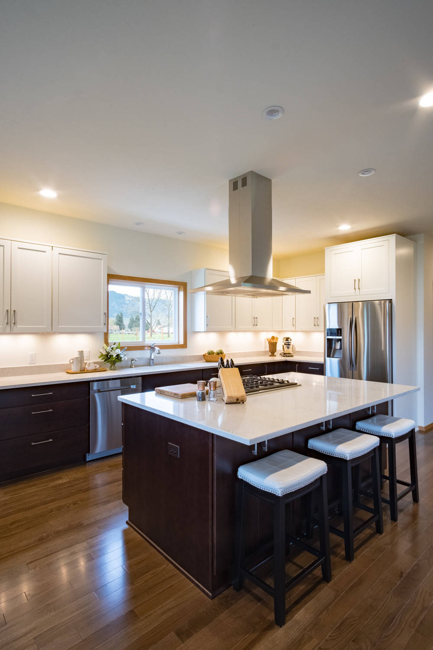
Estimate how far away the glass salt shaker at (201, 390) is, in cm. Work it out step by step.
Edge pixels: (201, 380), (200, 401)
Real span ~ 14.7 cm
Span in pixels = sqrt((201 - 200)**2 + (401 - 380)**2) = 21 px
Focal length ~ 350 px
Depth = focal length * real span / span in pixels = 350 * 14.7 / 21 = 245.0 cm
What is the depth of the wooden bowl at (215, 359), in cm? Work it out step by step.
Edge pixels: (203, 356), (224, 357)
Real span ~ 32.3 cm
Span in pixels = sqrt((224 - 203)**2 + (357 - 356)**2) = 21 px
Depth = focal length * real span / span in pixels = 350 * 32.3 / 21 = 538.3 cm
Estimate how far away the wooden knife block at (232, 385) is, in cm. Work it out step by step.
Edge pixels: (229, 368), (236, 403)
Real span ~ 24.4 cm
Span in pixels = sqrt((236 - 229)**2 + (403 - 368)**2) = 36 px
Depth = focal length * real span / span in pixels = 350 * 24.4 / 36 = 237.2 cm
